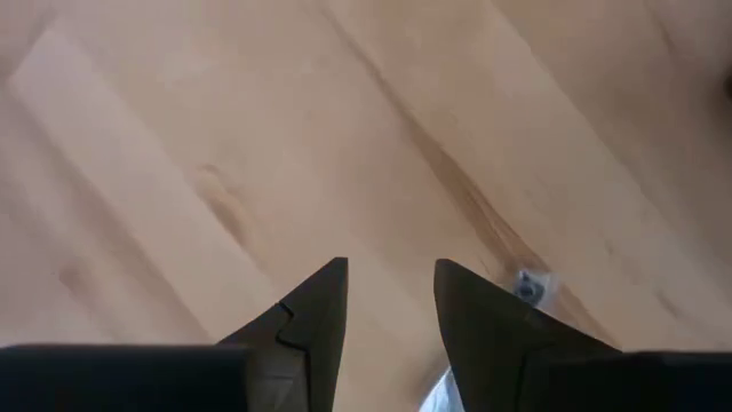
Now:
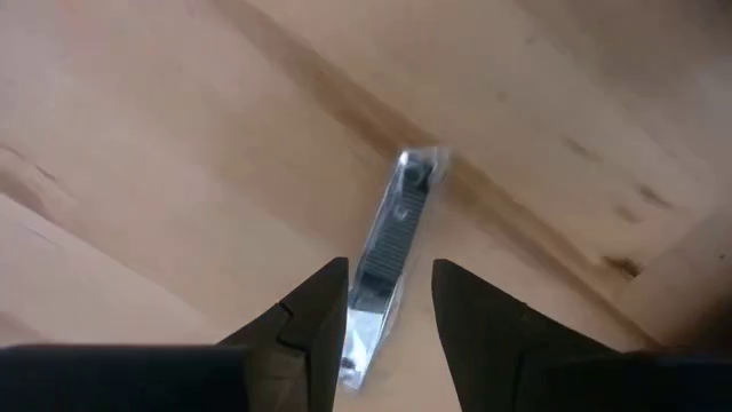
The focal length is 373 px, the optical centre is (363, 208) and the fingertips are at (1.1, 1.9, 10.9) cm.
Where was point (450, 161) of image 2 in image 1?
[556, 288]
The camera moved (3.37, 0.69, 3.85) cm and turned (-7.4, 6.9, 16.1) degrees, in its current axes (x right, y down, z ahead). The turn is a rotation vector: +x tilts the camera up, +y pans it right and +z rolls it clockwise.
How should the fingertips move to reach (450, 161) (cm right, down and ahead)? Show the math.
In image 1: (556, 288)
Lens distortion: small
Without the rotation = (556, 288) rotated by (7.4, -6.9, -16.1) degrees = (508, 190)
Parallax in x = 508 - 450 = 58 px
Pixels from centre = 508 - 363 = 145 px
Depth = (focal length * move right - pixels from centre * move ahead) / parallax = (373 * 3.37 - 145 * 3.85) / 58 = (1257.01 - 558.25) / 58 = 698.76 / 58 = 12.0 cm
Right of the camera = (x - centre x) * depth / focal length = (450 - 363) * 12.0 / 373 = 2.8 cm
Down from the camera = (y - centre y) * depth / focal length = (161 - 208) * 12.0 / 373 = -1.5 cm
Offset = (right, down, depth) - fingertips = (2.8, -1.5, 12.0) - (1.1, 1.9, 10.9) = (1.7, -3.4, 1.1) cm
If I closed now, would that point be between the fingertips? no
